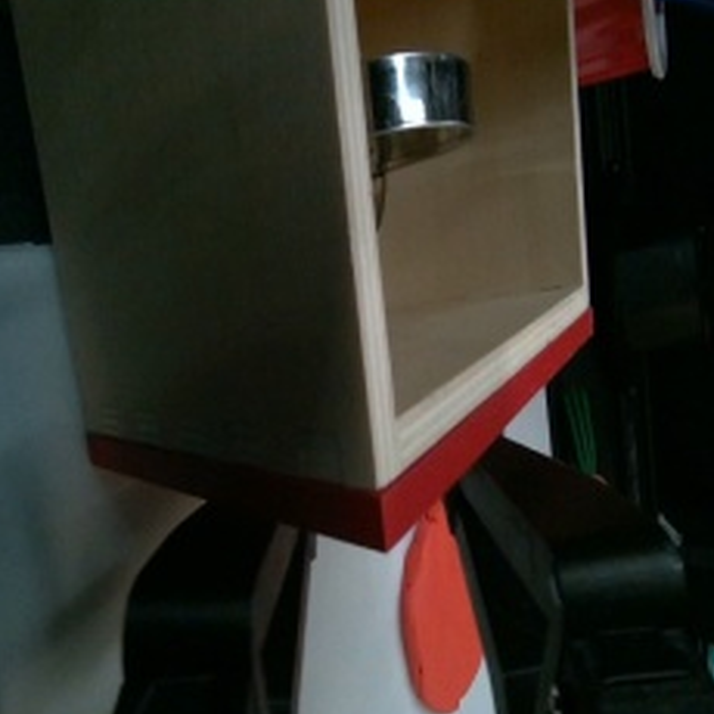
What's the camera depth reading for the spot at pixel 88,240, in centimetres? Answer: 8.7 centimeters
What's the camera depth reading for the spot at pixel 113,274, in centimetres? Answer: 8.5 centimeters
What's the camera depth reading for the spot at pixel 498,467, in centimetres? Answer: 10.1 centimeters
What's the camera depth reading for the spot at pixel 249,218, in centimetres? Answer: 6.7 centimeters
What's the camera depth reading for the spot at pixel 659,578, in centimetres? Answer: 7.1 centimeters
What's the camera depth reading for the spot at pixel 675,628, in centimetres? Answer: 7.1 centimeters
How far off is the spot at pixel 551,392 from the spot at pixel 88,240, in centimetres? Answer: 30.2 centimeters
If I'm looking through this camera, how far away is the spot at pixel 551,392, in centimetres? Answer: 32.7 centimeters
